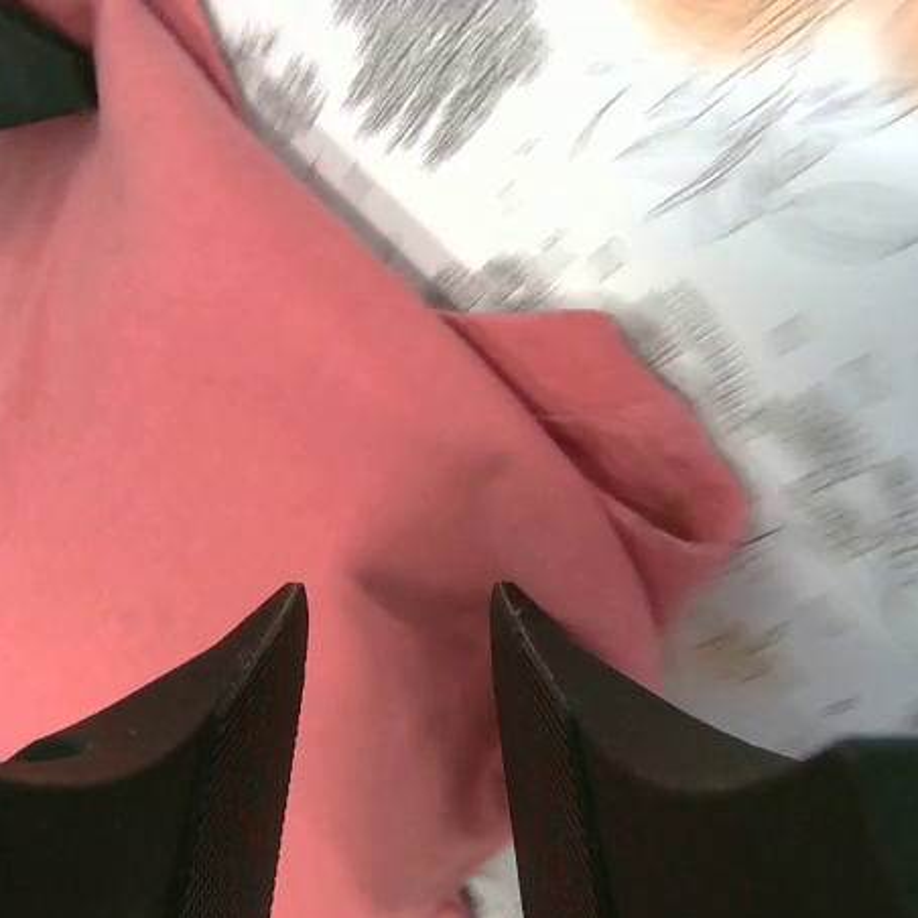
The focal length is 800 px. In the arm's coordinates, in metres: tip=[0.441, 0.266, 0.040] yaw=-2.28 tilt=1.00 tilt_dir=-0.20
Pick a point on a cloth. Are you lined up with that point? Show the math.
Cloth: at (130, 319)
Spot straight below the gripper: (430, 591)
Gap right in the image ≈ -0.086 m
Gap up in the image ≈ 0.062 m
Image right, in the arm's axes = (cos(yaw), sin(yaw)) = (cos(-2.28), sin(-2.28)) = (-0.651, -0.759)
Image up, in the arm's axes = (-sin(yaw), cos(yaw)) = (0.759, -0.651)
Move = gap right × image right + gap up × image up = -0.086 × (-0.651, -0.759) + 0.062 × (0.759, -0.651) = (0.103, 0.025) m
New position = tip + move = (0.441, 0.266) + (0.103, 0.025) = (0.544, 0.291) m
Length of the move = √(0.103² + 0.025²) = 0.106 m
Lined up (within 0.02 m)? 0.106 ≥ 0.02, so no
